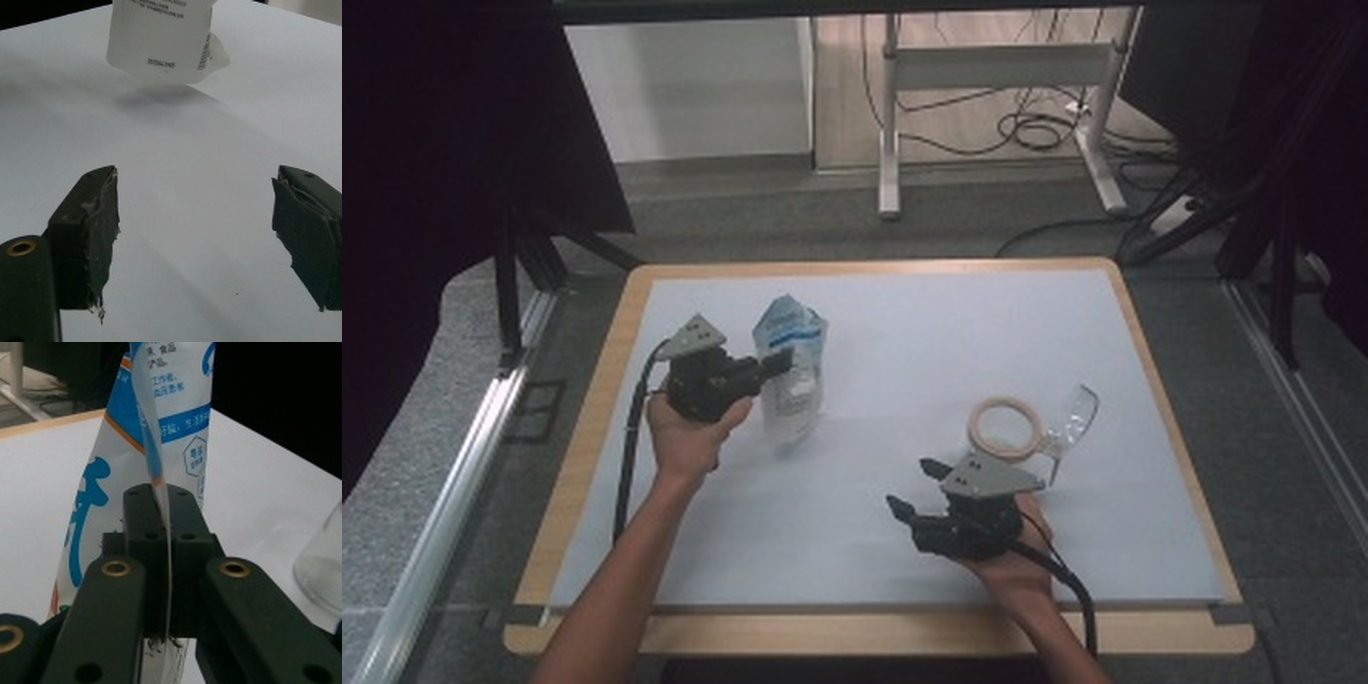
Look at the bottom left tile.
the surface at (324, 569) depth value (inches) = 11.9
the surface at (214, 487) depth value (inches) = 16.4
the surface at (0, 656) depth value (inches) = 2.1
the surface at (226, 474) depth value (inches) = 17.6
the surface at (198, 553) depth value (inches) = 3.4
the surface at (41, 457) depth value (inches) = 14.5
